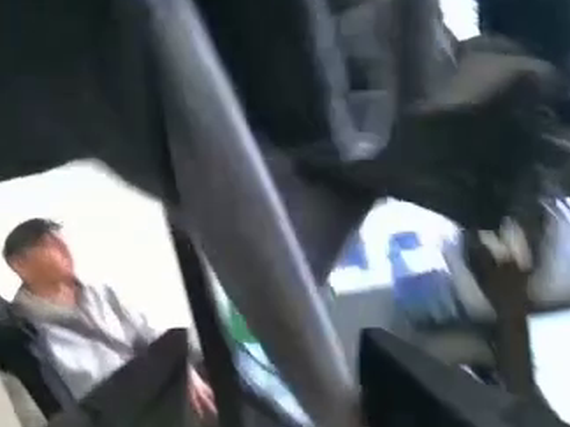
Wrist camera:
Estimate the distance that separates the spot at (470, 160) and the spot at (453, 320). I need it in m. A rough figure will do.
About 1.18 m.

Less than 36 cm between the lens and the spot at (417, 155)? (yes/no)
yes

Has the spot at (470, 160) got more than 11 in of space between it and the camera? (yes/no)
no

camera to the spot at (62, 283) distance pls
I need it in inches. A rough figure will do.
Around 71 in.

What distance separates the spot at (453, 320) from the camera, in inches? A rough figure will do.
Its depth is about 52 in.

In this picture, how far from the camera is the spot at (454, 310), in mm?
Approximately 1348 mm.

